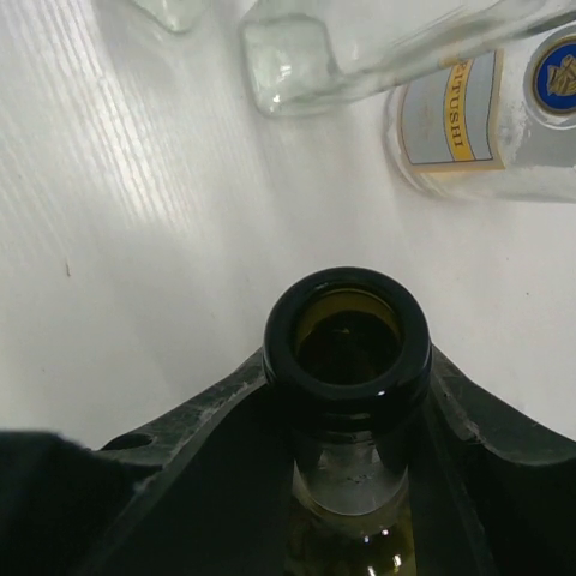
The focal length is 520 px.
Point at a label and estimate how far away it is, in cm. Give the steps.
Position in the image: (451, 99)
Opposite edges: (450, 68), (451, 171)
Size in pixels = sqrt((451 - 450)^2 + (171 - 68)^2) = 103 px
Actual size ≈ 4.9 cm
Distance = focal length * actual size / size in pixels = 520 * 4.9 / 103 = 24.7 cm
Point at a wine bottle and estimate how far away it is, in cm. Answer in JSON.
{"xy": [345, 347], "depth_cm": 11.4}
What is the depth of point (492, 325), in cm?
37.2
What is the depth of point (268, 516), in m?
0.101
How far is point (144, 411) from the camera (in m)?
0.272
